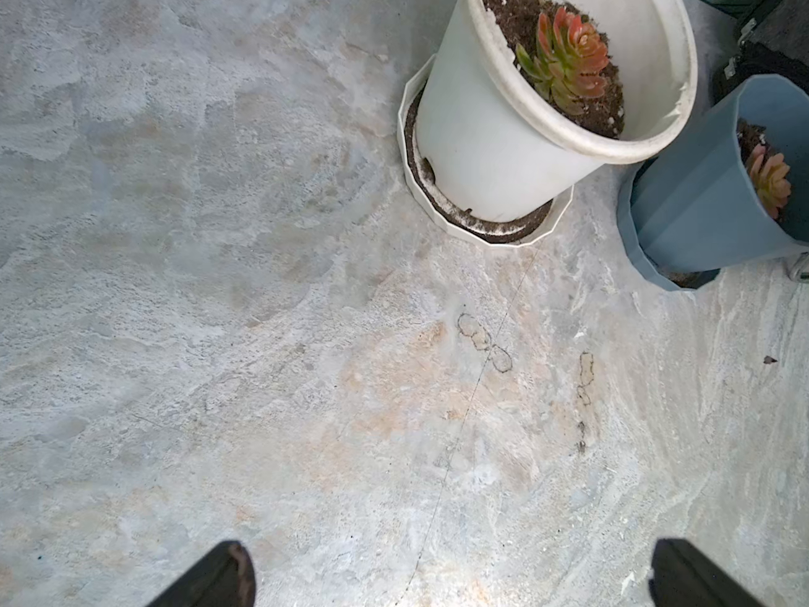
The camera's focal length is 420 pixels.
In the wrist view, the vertical jog that puts the tool tip in line with the succulent near (569, 60) is 0.11 m up.
The distance separating the blue pot near (697, 223) from the fingertips is 0.35 m.
The gripper, to aim squarely at the white pot near (503, 148), must move in the image up.
Relative to the jaws, the side-to-side position of the white pot near (503, 148) is 0.03 m right.
